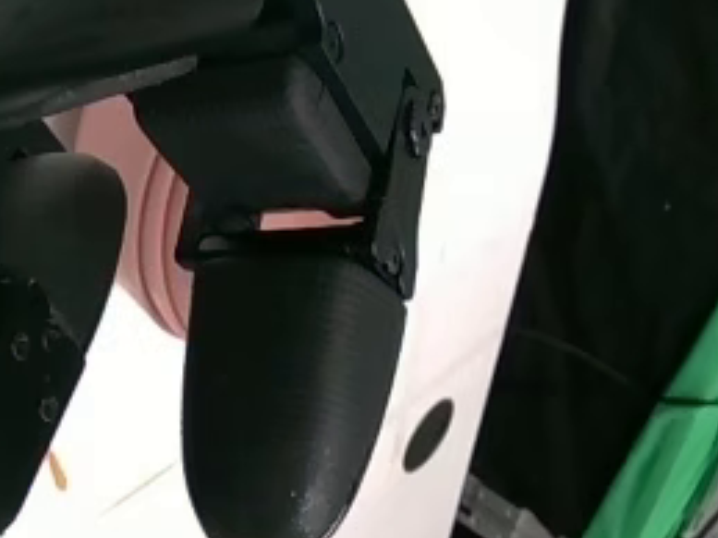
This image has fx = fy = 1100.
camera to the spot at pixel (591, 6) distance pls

Roughly 97.3 centimetres

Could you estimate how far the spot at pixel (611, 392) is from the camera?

Roughly 112.4 centimetres

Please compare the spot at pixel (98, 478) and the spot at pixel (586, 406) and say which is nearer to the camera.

The spot at pixel (98, 478)

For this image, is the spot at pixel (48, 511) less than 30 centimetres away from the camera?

No

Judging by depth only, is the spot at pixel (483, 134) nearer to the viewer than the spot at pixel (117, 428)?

No

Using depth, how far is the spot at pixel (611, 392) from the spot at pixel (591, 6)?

Roughly 38.6 centimetres

